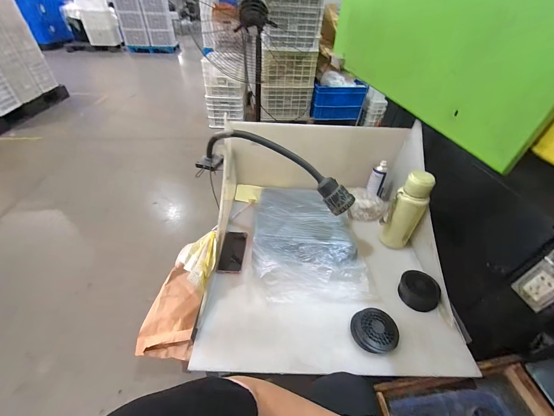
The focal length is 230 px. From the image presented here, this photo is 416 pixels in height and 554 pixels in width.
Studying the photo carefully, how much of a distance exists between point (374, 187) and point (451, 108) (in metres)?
0.357

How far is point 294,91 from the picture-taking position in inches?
87.08

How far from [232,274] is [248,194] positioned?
367mm

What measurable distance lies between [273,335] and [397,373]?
295mm

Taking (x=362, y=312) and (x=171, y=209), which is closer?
(x=362, y=312)

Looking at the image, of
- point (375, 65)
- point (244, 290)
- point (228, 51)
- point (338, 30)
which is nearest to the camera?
point (244, 290)

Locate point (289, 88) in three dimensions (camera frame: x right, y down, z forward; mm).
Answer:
(119, -1117, 2195)

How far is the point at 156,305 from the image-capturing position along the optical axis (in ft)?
2.664

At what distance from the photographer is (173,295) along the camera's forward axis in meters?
0.849

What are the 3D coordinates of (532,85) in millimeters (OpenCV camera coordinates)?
(499, -239, 457)

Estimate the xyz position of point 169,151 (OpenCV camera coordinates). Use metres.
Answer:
(-0.903, -0.472, 1.965)

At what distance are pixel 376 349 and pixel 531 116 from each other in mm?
585

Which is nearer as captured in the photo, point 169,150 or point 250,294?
point 250,294

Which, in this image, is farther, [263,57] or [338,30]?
[263,57]

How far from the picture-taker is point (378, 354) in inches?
22.03

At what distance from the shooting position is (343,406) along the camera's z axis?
480mm

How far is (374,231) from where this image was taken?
865 mm

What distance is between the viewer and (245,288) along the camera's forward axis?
0.661 metres

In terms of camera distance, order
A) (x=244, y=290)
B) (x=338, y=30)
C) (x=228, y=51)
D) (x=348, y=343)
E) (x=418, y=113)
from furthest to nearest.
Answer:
(x=228, y=51) > (x=338, y=30) > (x=418, y=113) > (x=244, y=290) > (x=348, y=343)

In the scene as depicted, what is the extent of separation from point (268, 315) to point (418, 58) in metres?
0.907

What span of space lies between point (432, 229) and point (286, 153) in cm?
48.4

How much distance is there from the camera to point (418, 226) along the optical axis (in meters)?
0.750

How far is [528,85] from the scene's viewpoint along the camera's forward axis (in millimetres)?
466
